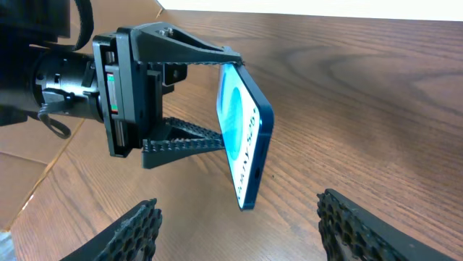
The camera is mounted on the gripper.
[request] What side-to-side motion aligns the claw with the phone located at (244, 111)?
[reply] 9mm to the right
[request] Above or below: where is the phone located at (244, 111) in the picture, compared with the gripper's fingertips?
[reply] above
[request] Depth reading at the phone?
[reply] 147mm
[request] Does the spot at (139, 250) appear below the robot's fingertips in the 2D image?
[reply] yes
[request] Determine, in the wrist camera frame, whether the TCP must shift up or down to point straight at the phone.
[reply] up
